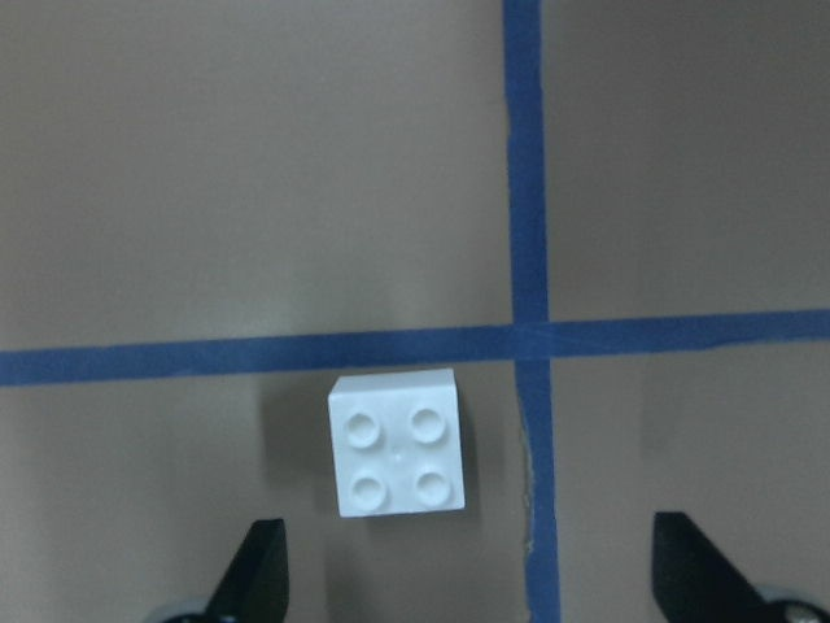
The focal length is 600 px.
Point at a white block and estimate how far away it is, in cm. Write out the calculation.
Position in the image: (396, 435)
Edge pixels: (333, 448), (460, 438)
Size in pixels = √((460 − 333)² + (448 − 438)²) = 127 px
Physical size ≈ 3.2 cm
Depth = focal length × physical size ÷ size in pixels = 600 × 3.2 ÷ 127 = 15.1 cm
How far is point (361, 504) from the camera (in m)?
0.15
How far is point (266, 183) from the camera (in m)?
0.17
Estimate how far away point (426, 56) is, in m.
0.16
